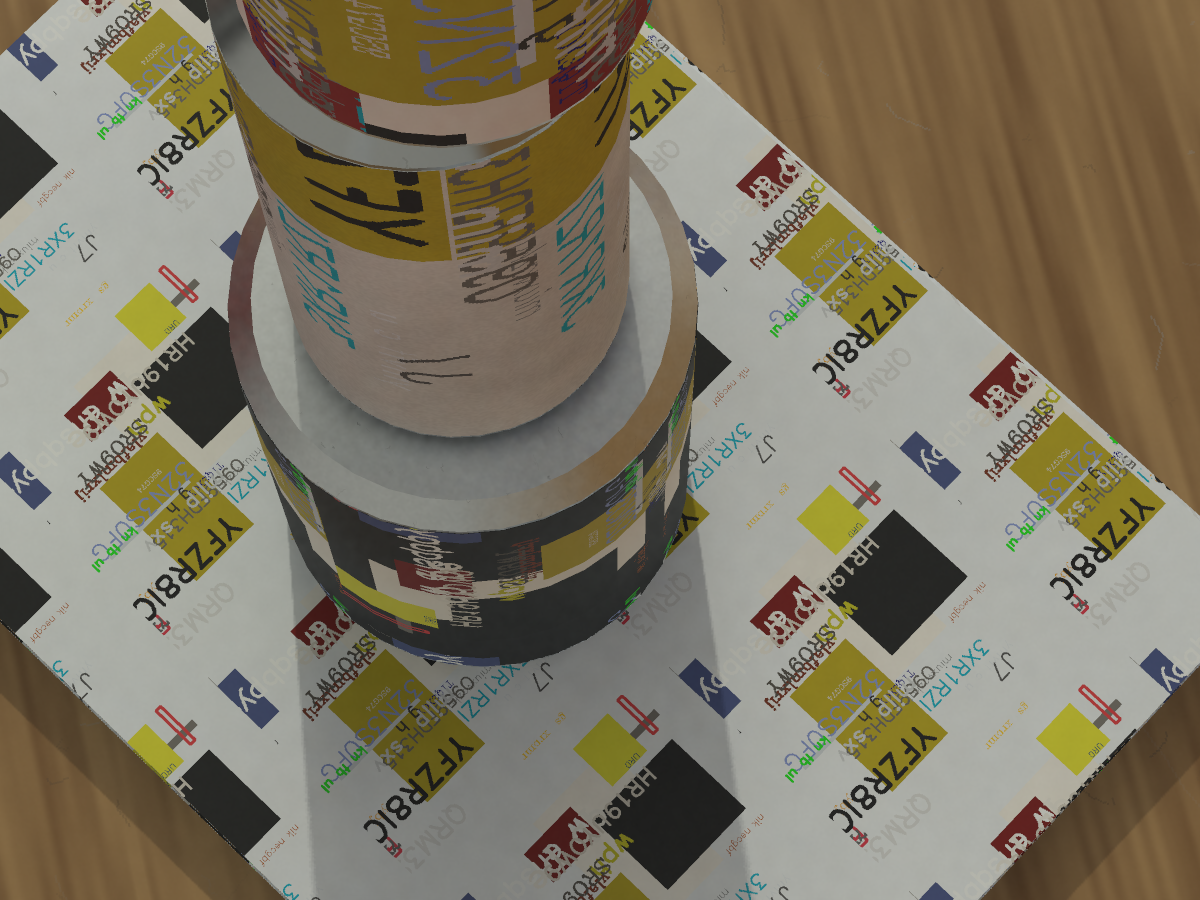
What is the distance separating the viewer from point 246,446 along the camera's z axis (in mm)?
719

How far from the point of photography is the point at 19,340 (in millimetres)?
724

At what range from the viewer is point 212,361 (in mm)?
723

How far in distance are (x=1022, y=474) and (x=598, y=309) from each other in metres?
0.16

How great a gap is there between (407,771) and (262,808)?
0.088 feet

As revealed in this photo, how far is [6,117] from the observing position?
0.74 meters

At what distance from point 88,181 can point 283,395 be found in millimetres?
140

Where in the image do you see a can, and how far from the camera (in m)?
(441, 250), 0.511 m

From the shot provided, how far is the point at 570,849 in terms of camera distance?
699 mm

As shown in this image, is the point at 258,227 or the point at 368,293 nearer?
the point at 368,293

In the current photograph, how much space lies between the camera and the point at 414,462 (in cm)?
60.4

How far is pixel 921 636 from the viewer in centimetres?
70.9

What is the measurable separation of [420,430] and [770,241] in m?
0.15

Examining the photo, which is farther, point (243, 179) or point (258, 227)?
point (243, 179)

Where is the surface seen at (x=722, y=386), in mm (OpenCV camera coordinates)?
(23, -12, 721)

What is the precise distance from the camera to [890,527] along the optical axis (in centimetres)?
71.4

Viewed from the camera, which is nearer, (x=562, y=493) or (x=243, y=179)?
(x=562, y=493)

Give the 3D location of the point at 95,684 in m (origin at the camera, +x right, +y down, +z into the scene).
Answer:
(-0.091, 0.042, 0.708)
